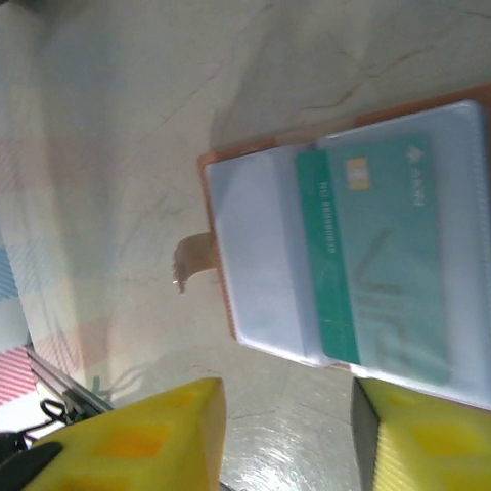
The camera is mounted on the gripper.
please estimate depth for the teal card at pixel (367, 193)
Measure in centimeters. 13.9
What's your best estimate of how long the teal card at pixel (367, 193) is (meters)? 0.083
